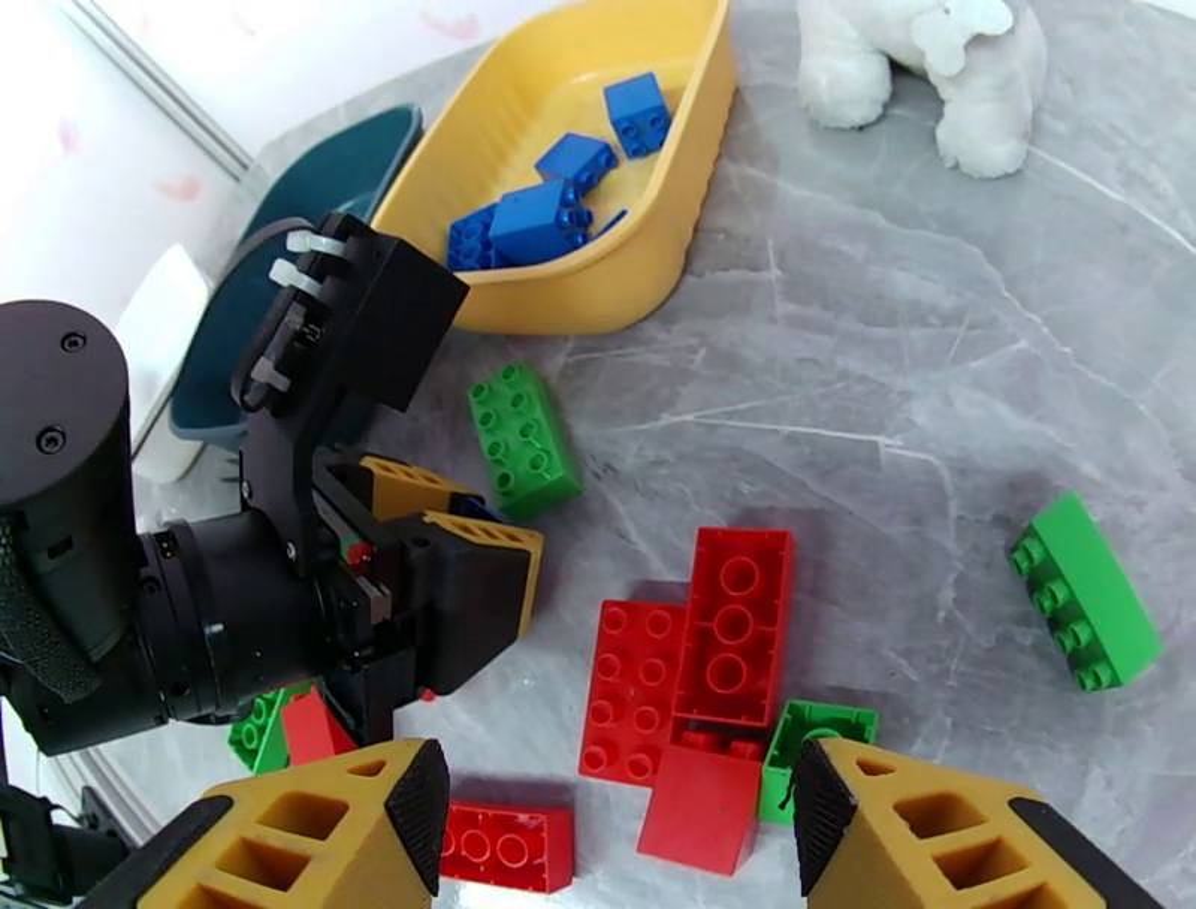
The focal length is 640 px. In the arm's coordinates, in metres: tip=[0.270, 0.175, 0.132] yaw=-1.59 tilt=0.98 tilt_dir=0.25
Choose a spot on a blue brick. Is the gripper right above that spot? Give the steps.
Blue brick: at (637, 108)
Spot straight below the gripper: (741, 754)
Error right in the picture: about -0.018 m
Error up in the picture: about 0.301 m
Picture right, in the arm's axes = (cos(yaw), sin(yaw)) = (cos(-1.59), sin(-1.59)) = (-0.019, -1.000)
Picture up, in the arm's axes = (-sin(yaw), cos(yaw)) = (1.000, -0.019)
Move = error right * picture right + error up * picture up = -0.018 * (-0.019, -1.000) + 0.301 * (1.000, -0.019) = (0.301, 0.012) m
Target = tip + move = (0.270, 0.175) + (0.301, 0.012) = (0.571, 0.187) m
Length of the move = sqrt(0.301^2 + 0.012^2) = 0.301 m
Lined up (within 0.02 m)? 0.301 >= 0.02, so no
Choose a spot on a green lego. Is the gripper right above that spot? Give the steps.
Green lego: at (1077, 585)
Spot straight below the gripper: (741, 754)
Error right in the picture: about 0.110 m
Error up in the picture: about 0.032 m
Picture right, in the arm's axes = (cos(yaw), sin(yaw)) = (cos(-1.59), sin(-1.59)) = (-0.019, -1.000)
Picture up, in the arm's axes = (-sin(yaw), cos(yaw)) = (1.000, -0.019)
Move = error right * picture right + error up * picture up = 0.110 * (-0.019, -1.000) + 0.032 * (1.000, -0.019) = (0.030, -0.111) m
Target = tip + move = (0.270, 0.175) + (0.030, -0.111) = (0.300, 0.064) m
Length of the move = sqrt(0.030^2 + (-0.111)^2) = 0.115 m
Lined up (within 0.02 m)? 0.115 >= 0.02, so no
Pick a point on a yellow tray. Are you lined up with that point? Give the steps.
Yellow tray: at (532, 90)
Spot straight below the gripper: (741, 754)
Error right in the picture: about -0.095 m
Error up in the picture: about 0.390 m
Picture right, in the arm's axes = (cos(yaw), sin(yaw)) = (cos(-1.59), sin(-1.59)) = (-0.019, -1.000)
Picture up, in the arm's axes = (-sin(yaw), cos(yaw)) = (1.000, -0.019)
Move = error right * picture right + error up * picture up = -0.095 * (-0.019, -1.000) + 0.390 * (1.000, -0.019) = (0.392, 0.088) m
Target = tip + move = (0.270, 0.175) + (0.392, 0.088) = (0.662, 0.263) m
Length of the move = sqrt(0.392^2 + 0.088^2) = 0.402 m
Lined up (within 0.02 m)? 0.402 >= 0.02, so no
